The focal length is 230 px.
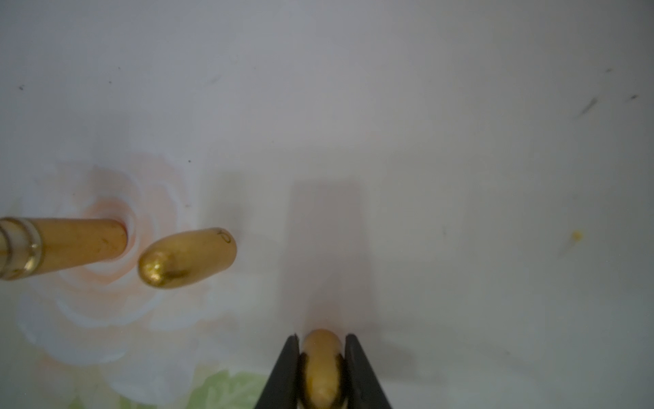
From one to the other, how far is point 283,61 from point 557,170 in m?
0.126

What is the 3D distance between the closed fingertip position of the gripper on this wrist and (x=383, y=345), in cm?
2.9

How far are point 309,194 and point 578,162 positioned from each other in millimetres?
114

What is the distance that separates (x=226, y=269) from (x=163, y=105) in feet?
0.253

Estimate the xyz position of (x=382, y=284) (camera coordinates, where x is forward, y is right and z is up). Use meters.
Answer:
(0.102, 0.027, -0.030)

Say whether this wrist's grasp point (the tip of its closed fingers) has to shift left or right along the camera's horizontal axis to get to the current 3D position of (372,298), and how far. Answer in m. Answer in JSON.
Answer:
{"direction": "right", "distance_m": 0.022}

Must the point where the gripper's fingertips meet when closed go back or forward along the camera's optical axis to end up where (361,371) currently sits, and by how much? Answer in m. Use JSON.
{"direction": "back", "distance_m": 0.023}

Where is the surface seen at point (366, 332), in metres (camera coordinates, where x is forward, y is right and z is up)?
(0.103, 0.020, -0.050)

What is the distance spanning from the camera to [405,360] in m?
0.102

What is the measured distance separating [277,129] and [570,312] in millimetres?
147

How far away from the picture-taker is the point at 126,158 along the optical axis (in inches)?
4.28

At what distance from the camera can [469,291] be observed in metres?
0.100

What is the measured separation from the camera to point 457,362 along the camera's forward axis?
10.1cm

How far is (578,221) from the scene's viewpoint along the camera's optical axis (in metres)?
0.096

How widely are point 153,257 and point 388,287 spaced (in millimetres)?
89

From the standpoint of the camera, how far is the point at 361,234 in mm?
102

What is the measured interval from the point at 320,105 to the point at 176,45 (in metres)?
0.073

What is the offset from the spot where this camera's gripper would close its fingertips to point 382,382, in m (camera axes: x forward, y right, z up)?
(0.008, 0.027, -0.020)

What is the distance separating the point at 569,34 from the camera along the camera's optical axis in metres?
0.095

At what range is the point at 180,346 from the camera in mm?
109

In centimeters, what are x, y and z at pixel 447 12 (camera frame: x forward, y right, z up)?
(9.8, 5.4, 8.0)

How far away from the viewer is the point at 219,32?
0.105 metres
